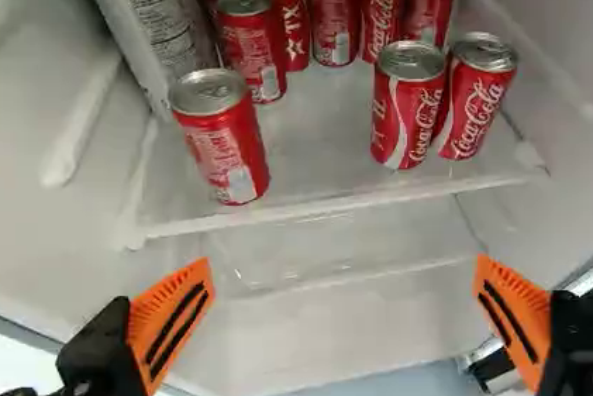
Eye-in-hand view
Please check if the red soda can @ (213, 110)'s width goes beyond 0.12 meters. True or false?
false

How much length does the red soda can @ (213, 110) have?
0.109 meters

